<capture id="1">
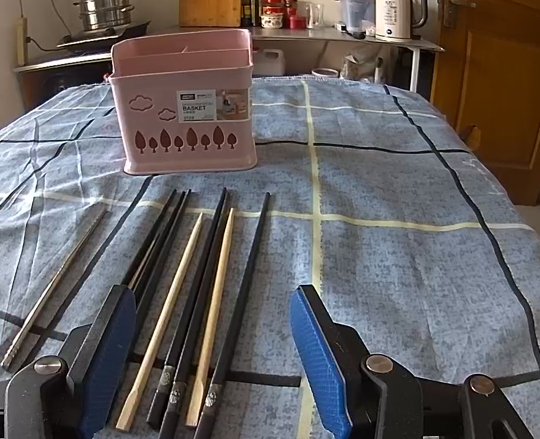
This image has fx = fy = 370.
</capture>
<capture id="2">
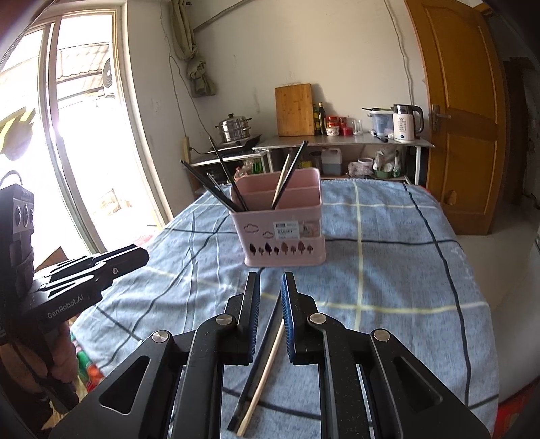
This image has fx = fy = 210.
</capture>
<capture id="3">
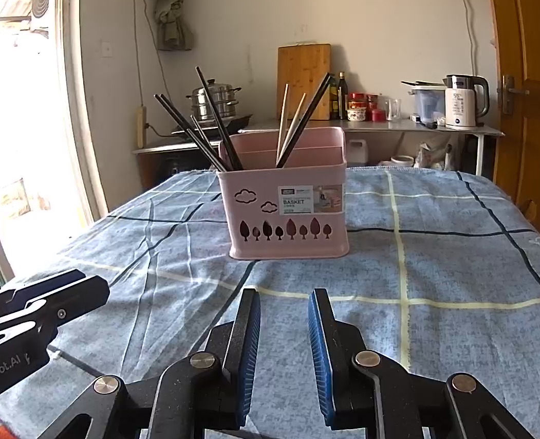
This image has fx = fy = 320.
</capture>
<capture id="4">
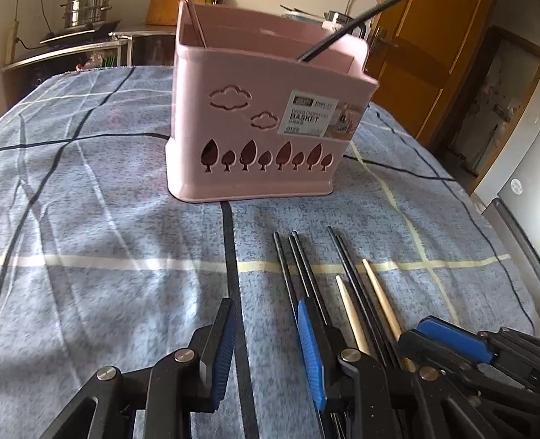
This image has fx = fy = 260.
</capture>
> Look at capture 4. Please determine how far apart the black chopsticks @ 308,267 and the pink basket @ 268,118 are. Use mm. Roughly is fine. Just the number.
101
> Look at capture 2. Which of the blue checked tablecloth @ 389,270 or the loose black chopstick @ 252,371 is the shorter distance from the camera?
loose black chopstick
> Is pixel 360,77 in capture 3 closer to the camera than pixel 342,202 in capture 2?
no
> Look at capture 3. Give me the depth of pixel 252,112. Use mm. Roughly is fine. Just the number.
1840
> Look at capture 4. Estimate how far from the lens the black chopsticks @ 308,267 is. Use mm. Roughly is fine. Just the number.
168
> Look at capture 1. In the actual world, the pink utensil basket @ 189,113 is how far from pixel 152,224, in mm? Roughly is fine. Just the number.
122
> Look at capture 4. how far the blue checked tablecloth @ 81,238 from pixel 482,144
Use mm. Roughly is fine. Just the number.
4262
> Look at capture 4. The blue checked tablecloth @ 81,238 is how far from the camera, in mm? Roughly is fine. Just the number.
138
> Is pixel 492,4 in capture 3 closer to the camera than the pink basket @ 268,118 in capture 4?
no
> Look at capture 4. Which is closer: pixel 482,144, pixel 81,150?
pixel 81,150
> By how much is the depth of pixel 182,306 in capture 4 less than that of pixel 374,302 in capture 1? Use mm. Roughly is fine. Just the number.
105
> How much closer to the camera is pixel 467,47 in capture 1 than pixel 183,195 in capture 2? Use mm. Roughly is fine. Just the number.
391
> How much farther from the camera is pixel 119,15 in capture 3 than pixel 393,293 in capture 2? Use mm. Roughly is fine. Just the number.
1075
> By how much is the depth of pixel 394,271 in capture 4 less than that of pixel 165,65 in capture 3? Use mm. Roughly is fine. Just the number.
1571
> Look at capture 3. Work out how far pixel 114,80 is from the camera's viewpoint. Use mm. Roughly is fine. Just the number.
1404
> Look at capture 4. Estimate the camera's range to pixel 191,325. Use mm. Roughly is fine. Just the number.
123
